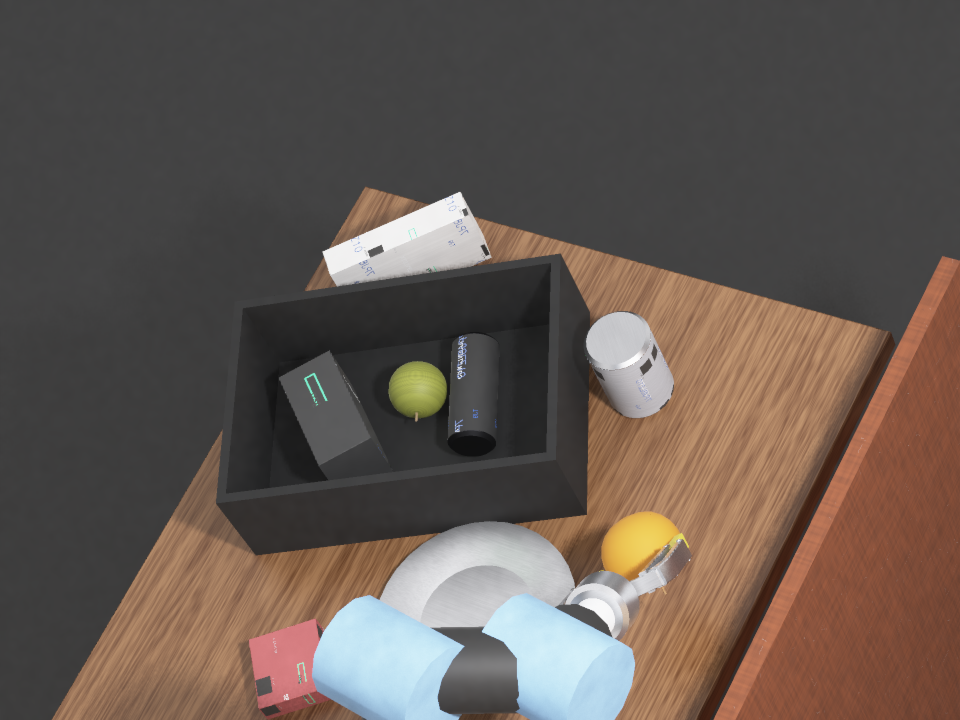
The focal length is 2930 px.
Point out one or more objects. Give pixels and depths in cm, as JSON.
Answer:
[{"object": "box", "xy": [411, 245], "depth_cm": 330.1}]

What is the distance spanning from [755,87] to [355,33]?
66.2cm

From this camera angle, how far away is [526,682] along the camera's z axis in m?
2.601

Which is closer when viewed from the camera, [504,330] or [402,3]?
[504,330]

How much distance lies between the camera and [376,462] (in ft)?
10.540

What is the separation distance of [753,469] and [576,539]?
0.203m

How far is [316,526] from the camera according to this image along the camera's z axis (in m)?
3.179

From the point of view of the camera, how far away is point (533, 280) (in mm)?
3207

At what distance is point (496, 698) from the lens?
2.613 metres

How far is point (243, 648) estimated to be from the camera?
3.180 metres

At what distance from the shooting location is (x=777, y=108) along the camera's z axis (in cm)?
416.3

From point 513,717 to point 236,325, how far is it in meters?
0.560

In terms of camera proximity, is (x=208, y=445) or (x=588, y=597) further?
(x=208, y=445)

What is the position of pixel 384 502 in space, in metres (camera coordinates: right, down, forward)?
(-0.102, 0.152, 3.129)

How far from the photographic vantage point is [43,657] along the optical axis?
404.6 cm

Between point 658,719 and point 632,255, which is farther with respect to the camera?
point 632,255

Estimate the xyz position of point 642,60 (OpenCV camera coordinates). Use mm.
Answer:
(238, -438, 4284)

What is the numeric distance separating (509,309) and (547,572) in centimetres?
32.4
